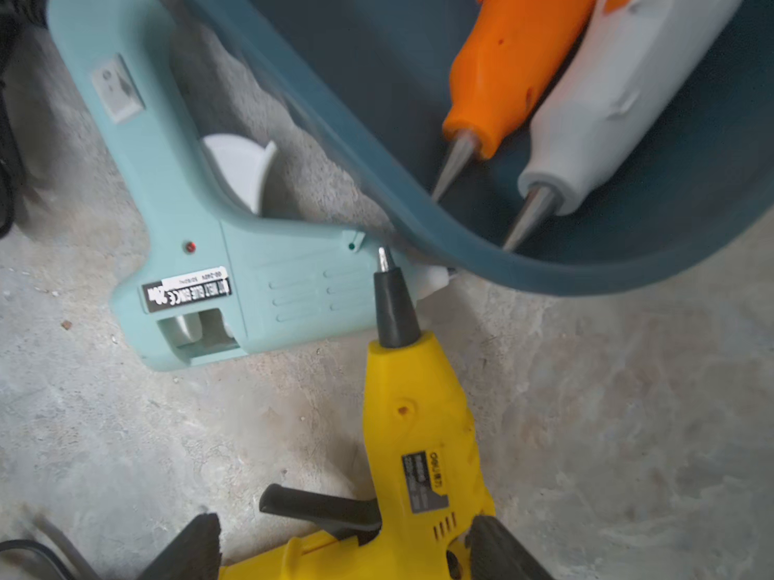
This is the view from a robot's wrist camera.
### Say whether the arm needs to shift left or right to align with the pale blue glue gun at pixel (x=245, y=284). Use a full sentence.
Relative to the end effector, the pale blue glue gun at pixel (x=245, y=284) falls on the left.

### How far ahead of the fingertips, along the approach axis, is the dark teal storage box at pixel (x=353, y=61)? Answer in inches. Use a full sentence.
Depth-wise, along the approach, the dark teal storage box at pixel (x=353, y=61) lies in front of the fingers by 3.8 in.

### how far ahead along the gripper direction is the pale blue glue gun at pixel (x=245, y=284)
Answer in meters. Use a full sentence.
Along where the gripper points, the separation between its tips and the pale blue glue gun at pixel (x=245, y=284) is 0.049 m.

